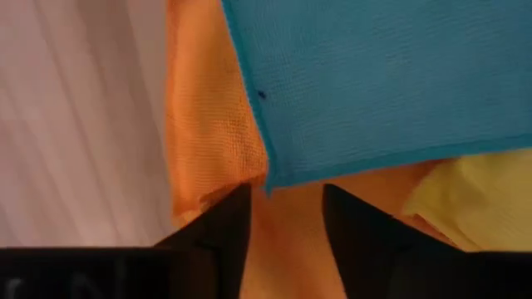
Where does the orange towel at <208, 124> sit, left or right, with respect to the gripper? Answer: Left.
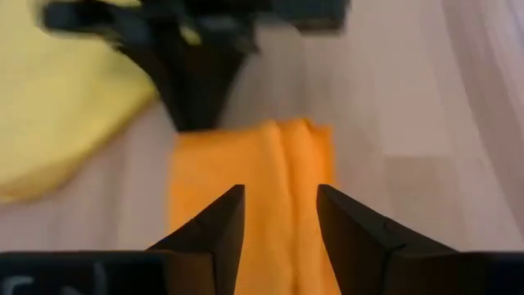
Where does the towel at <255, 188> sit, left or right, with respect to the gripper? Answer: Left.
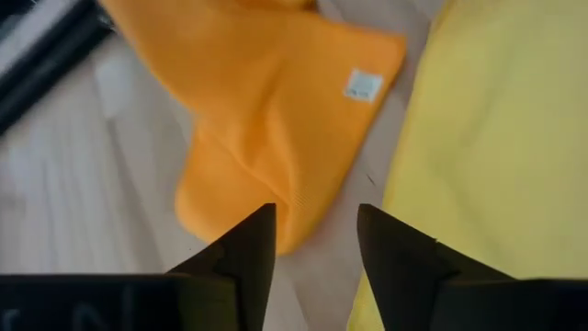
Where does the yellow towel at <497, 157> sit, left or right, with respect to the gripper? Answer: Right.
